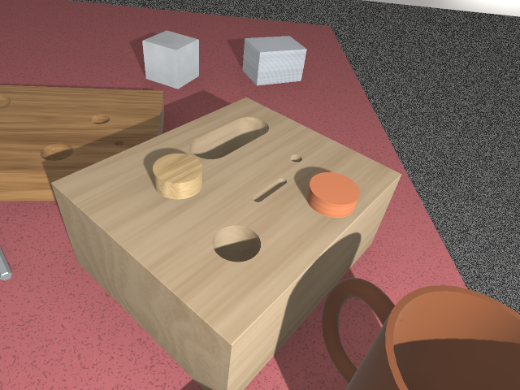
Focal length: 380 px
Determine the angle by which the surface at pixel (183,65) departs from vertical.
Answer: 0 degrees
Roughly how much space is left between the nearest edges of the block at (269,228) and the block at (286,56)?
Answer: 19.6 cm
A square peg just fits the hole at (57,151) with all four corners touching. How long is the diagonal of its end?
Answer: 2.7 cm
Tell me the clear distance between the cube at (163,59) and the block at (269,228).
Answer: 18.5 cm
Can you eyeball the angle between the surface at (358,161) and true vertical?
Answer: 90 degrees
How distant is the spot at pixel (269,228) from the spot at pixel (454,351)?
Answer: 11.5 cm
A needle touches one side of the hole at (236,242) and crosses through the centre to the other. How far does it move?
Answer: 2.8 cm
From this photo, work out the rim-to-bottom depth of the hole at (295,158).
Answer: 0.5 cm
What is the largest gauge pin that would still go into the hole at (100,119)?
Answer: 1.9 cm
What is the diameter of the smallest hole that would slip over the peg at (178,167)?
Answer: 3.2 cm
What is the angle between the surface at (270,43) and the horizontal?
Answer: 0 degrees
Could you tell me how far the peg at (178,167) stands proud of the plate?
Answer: 1.3 cm
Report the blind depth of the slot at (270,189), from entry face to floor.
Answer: 0.5 cm
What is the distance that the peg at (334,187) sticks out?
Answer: 1.1 cm
